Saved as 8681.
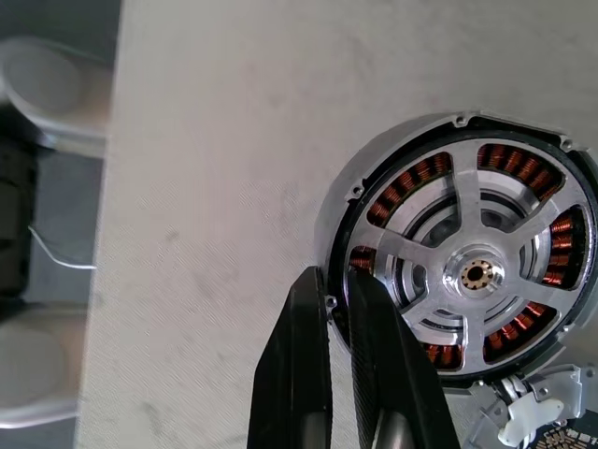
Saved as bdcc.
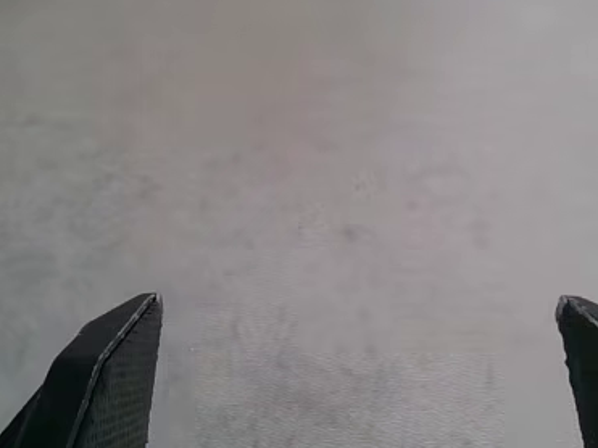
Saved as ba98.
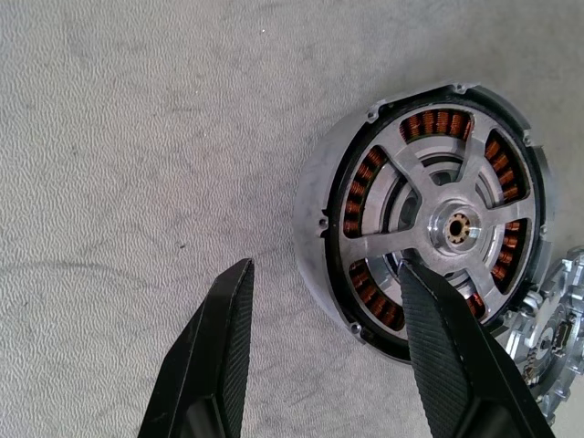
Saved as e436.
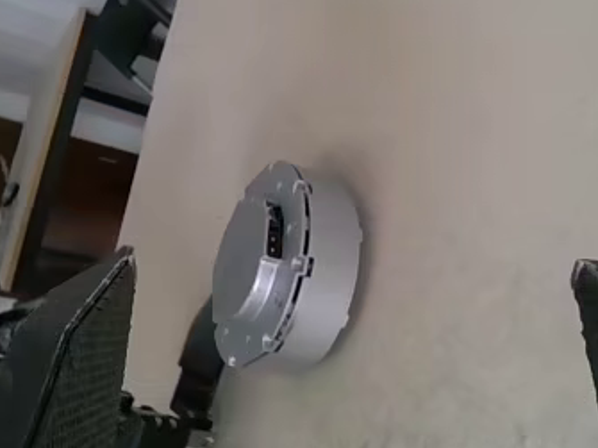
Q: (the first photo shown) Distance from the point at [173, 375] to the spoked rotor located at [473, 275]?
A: Around 13.7 cm, point to point.
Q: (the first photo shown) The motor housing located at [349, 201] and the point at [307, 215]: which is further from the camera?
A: The point at [307, 215] is more distant.
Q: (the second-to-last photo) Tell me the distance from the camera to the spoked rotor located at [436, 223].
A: It's about 11.0 cm away.
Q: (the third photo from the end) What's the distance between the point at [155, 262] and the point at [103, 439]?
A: Approximately 12.0 cm.
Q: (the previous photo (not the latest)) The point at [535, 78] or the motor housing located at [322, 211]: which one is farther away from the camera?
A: The point at [535, 78], I'd say.
